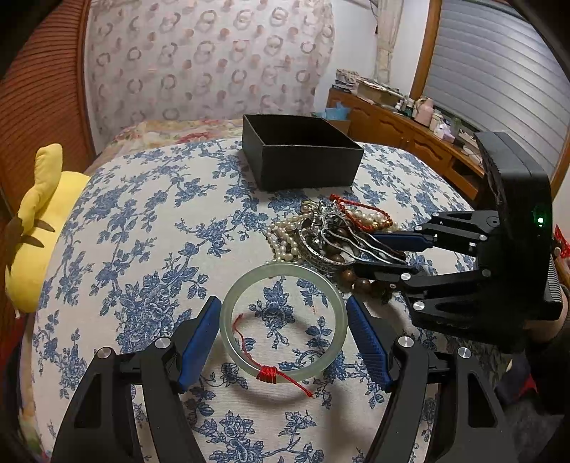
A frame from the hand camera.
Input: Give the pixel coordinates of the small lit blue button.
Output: I can't answer that: there isn't a small lit blue button in the photo.
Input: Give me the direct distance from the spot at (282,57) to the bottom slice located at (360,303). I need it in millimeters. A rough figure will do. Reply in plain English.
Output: I can't find the bottom slice in this picture.
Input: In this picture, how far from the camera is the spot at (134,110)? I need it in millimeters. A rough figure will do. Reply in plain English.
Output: Roughly 1356 mm.
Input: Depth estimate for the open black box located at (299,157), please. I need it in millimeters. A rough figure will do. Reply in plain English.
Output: The depth is 221 mm.
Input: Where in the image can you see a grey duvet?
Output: This photo doesn't show any grey duvet.
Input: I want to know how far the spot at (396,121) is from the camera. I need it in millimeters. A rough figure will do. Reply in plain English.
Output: 1304 mm from the camera.
